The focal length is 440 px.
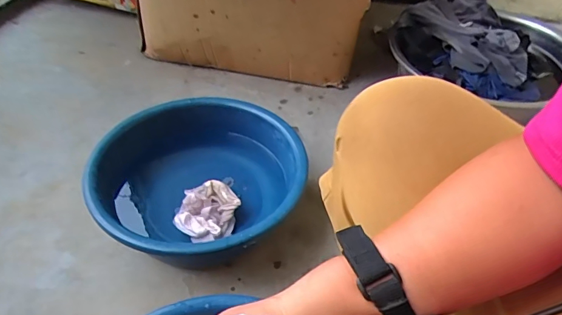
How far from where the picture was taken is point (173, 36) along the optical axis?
1168mm

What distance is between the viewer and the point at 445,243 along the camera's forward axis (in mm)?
277

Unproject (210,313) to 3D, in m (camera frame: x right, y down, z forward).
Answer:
(-0.090, 0.201, 0.560)

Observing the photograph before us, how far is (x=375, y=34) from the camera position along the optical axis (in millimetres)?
1505

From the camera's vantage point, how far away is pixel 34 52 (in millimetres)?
1259

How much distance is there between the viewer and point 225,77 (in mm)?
1193

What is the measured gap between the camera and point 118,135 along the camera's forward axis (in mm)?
814

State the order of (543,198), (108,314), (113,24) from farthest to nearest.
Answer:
(113,24) > (108,314) > (543,198)

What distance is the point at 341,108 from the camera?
1.092m

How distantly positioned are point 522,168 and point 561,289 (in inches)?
4.21

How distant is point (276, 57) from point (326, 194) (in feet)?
2.492

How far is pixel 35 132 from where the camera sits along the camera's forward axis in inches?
39.58

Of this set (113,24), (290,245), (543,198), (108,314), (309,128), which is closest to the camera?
(543,198)

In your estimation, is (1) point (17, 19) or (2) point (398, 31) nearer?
(2) point (398, 31)

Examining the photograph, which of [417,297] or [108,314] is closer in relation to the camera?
[417,297]

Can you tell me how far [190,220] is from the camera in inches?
29.11

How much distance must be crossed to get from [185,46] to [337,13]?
420 millimetres

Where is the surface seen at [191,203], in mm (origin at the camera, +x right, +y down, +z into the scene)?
(-160, 83, 778)

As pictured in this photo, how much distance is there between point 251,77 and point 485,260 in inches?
39.11

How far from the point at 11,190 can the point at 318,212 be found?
613 millimetres

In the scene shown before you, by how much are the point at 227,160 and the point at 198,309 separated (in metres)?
0.374

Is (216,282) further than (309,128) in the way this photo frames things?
No

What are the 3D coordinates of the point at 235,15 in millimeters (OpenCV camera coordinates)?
(-112, -348, 1068)
